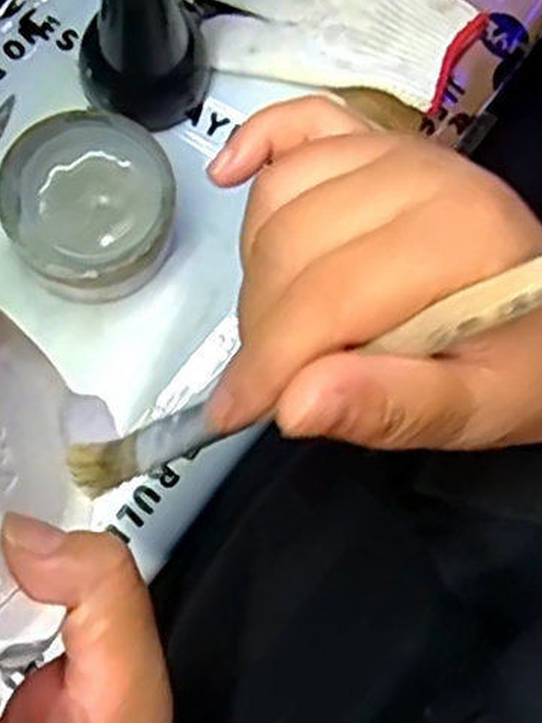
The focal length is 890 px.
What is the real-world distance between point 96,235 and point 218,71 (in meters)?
0.12

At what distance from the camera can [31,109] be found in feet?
1.50

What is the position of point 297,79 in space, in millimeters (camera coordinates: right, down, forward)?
(15, -157, 482)

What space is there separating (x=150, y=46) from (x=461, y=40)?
187 millimetres

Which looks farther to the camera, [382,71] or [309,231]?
[382,71]

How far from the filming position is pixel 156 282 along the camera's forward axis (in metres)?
0.45

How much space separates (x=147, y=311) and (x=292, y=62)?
163mm

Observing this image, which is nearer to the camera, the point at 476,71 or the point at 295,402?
the point at 295,402

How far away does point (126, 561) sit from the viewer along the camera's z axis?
222mm

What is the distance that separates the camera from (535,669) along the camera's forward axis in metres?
0.20

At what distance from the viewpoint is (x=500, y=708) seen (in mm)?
199

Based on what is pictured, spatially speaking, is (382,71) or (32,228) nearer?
(32,228)

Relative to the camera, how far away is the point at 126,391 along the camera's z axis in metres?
0.44

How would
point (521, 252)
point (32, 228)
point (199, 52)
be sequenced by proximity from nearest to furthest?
point (521, 252)
point (32, 228)
point (199, 52)

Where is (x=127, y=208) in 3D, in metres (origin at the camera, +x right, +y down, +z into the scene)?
(-0.070, -0.075, 0.426)

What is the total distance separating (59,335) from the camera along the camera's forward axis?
1.459 ft

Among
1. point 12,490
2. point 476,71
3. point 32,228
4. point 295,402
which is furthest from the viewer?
point 476,71

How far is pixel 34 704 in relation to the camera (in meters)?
0.21

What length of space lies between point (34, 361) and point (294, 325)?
86 mm

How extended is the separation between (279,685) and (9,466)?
0.420ft

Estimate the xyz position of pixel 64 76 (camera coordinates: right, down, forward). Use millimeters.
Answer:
(-112, -154, 464)

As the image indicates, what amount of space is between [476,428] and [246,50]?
319 millimetres

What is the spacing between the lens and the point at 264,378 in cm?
21.4
